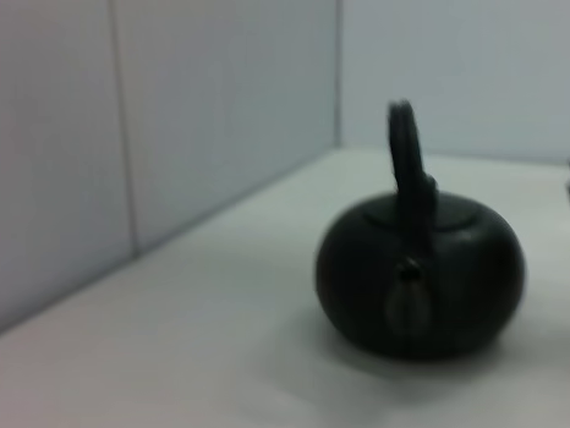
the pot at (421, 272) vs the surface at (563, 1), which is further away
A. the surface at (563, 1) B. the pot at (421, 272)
A

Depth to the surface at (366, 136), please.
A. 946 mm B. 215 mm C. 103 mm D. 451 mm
A

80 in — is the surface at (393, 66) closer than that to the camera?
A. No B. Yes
B

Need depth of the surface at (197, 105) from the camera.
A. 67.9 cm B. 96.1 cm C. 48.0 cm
A

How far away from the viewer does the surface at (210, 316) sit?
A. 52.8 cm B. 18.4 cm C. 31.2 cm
A

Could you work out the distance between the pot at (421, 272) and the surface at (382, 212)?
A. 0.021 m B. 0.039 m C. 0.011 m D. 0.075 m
D

